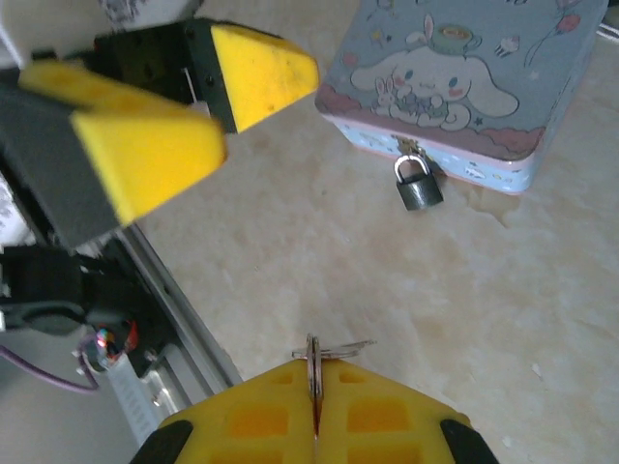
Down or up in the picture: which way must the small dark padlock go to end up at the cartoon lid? Up
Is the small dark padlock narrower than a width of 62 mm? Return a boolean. True
